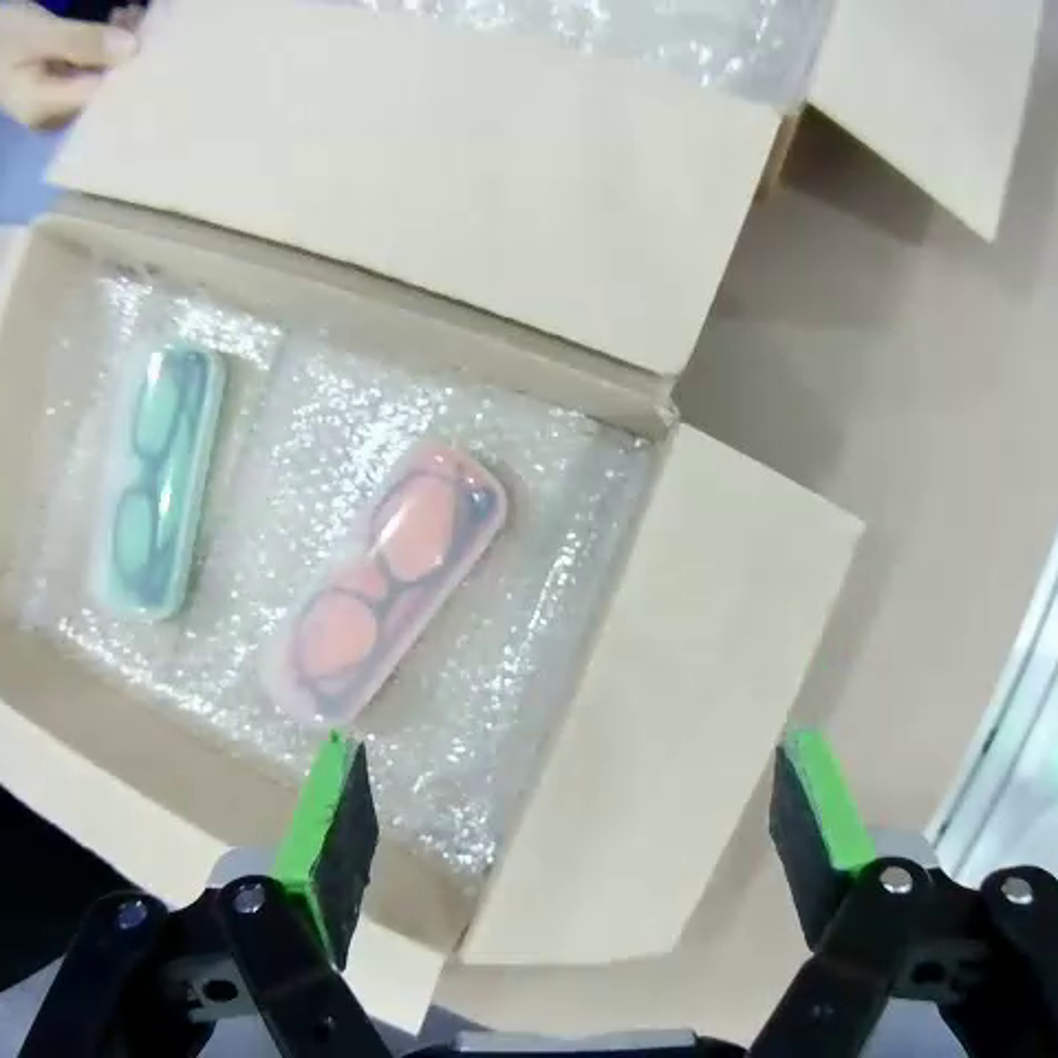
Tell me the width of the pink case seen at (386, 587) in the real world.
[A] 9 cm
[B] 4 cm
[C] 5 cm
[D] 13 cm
C
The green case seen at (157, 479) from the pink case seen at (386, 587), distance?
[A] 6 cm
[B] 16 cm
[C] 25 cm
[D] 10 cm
B
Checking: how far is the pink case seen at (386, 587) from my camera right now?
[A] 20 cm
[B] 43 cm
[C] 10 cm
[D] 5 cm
B
